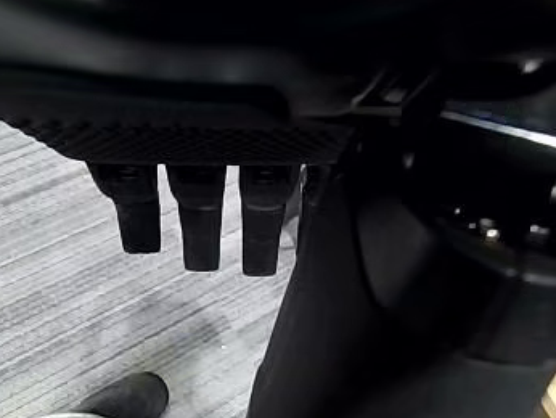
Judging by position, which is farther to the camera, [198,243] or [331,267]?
[198,243]

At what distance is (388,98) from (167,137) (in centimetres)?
3.6

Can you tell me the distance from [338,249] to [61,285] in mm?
559

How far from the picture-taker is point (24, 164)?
1.882ft

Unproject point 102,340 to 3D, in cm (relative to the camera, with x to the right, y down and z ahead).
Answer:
(-20.6, 15.3, 54.6)

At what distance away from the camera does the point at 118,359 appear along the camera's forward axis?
21.48 inches

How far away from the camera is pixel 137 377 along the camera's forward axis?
53.4 centimetres

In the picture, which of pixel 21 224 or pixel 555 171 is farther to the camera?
pixel 21 224

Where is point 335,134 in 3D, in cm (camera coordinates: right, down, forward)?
(0.8, -1.1, 7.5)

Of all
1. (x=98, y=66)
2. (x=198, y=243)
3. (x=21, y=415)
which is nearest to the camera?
(x=98, y=66)

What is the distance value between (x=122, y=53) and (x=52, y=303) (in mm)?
559

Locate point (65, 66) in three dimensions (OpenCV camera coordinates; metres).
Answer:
(-0.024, -0.016, 0.056)

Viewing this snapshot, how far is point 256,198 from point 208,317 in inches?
19.22

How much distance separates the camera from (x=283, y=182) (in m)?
0.116

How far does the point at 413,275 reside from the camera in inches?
2.15

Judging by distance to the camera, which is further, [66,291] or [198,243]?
[66,291]

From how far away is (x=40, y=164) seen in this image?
1.900ft

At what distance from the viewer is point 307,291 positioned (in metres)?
0.067

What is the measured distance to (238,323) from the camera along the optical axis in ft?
1.968

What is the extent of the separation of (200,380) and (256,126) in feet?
1.812

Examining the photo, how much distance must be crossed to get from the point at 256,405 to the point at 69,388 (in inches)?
20.76

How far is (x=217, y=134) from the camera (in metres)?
0.079

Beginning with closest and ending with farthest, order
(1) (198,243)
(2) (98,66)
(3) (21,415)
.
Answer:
(2) (98,66) → (1) (198,243) → (3) (21,415)
